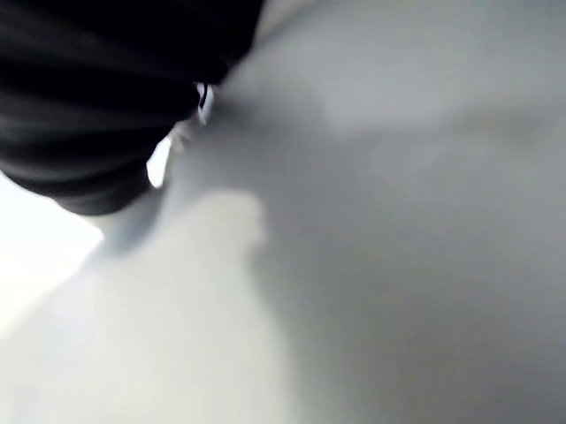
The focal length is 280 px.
Query: If I'm looking through this camera, how far away is the spot at (523, 298) (centimeters)? Just the number.
Result: 10.0
Query: Estimate the camera's range to the spot at (549, 203). Measure in centimeters. Just the number.
Result: 10.4
Query: What is the Euclidean distance between the spot at (263, 345) and the spot at (549, 203) (centimeters)? Just the number.
Result: 12.8
Query: distance from camera to the spot at (263, 345) (centimeters)? Just the number.
Result: 12.7
